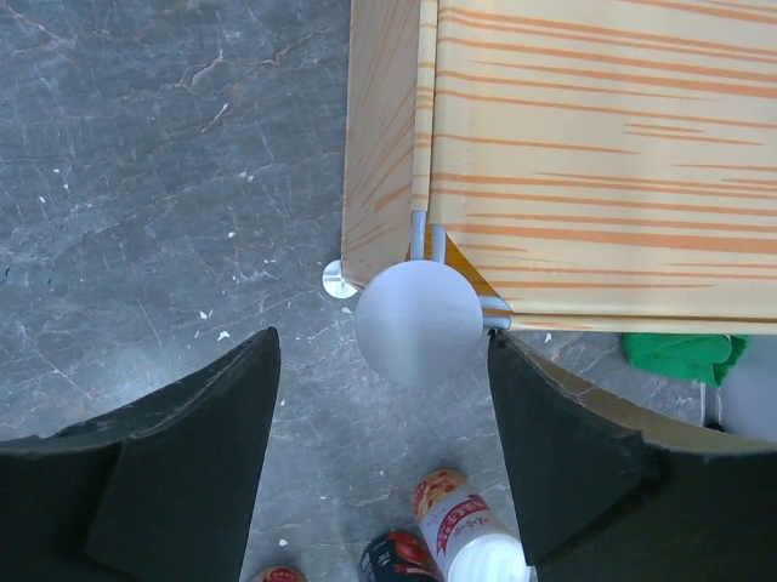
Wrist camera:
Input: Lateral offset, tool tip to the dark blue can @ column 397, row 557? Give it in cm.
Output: 1.0cm to the right
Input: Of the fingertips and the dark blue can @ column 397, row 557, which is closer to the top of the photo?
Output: The fingertips
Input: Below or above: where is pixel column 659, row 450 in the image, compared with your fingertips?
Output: Below
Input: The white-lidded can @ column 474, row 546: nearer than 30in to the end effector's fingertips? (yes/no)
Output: Yes
